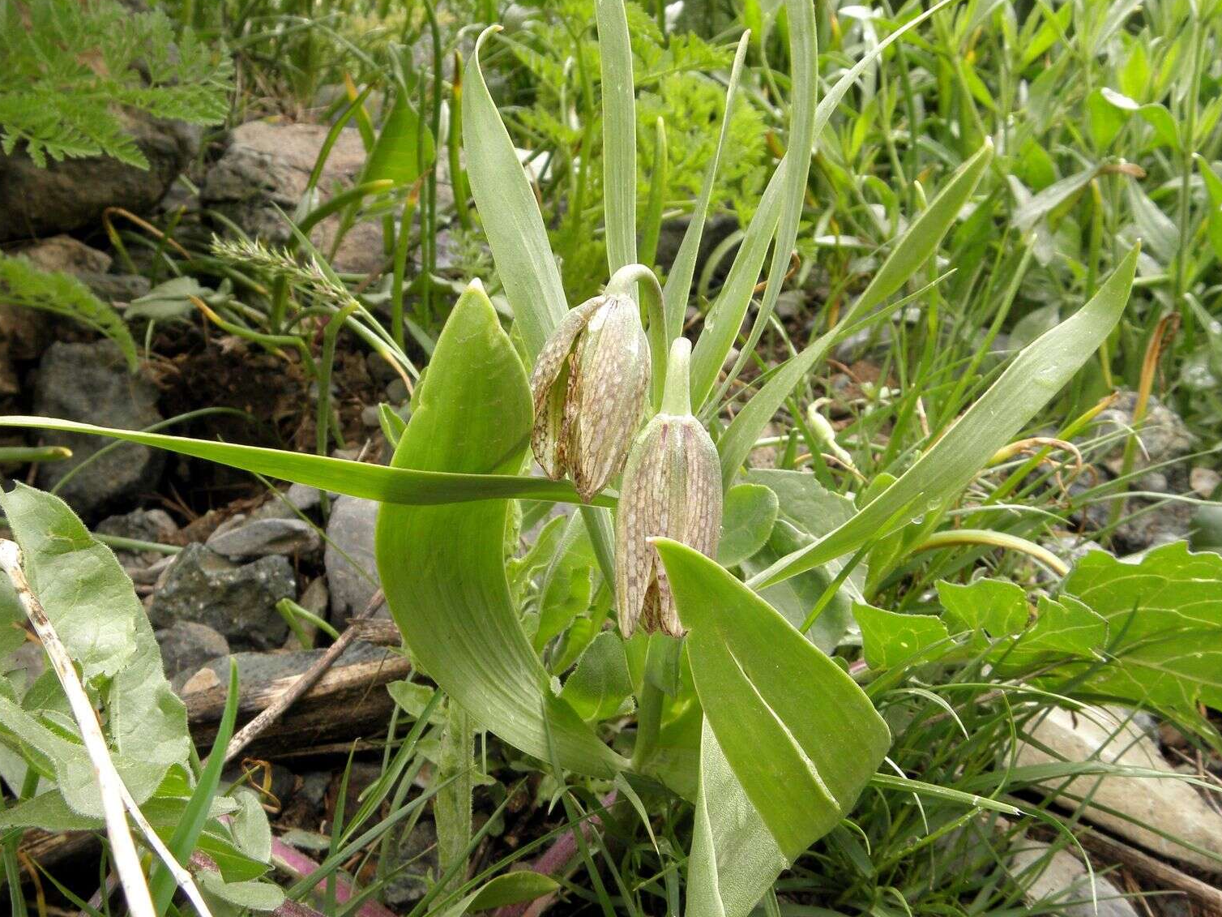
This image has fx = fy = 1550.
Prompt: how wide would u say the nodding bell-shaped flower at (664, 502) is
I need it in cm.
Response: 1.6 centimetres.

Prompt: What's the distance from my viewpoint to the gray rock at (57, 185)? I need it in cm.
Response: 54.7 centimetres.

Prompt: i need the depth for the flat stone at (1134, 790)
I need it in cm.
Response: 35.8 centimetres.

